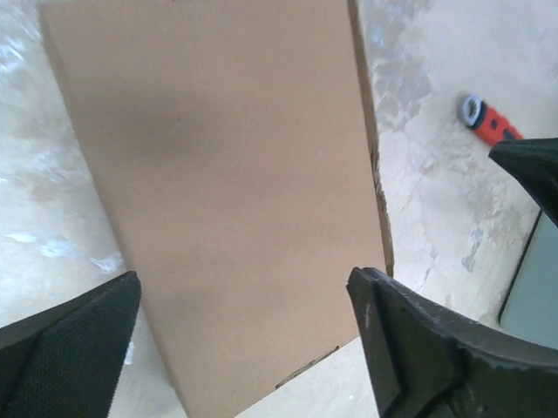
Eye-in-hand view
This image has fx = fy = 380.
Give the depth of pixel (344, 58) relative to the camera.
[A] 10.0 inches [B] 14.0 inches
[A] 10.0 inches
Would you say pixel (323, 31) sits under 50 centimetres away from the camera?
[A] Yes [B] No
[A] Yes
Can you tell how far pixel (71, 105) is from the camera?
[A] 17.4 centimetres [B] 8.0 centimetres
[A] 17.4 centimetres
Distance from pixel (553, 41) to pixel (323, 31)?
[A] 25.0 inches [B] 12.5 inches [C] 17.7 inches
[C] 17.7 inches
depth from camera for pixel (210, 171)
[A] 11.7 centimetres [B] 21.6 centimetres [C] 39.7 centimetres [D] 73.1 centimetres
[B] 21.6 centimetres
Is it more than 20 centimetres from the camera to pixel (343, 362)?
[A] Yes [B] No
[A] Yes
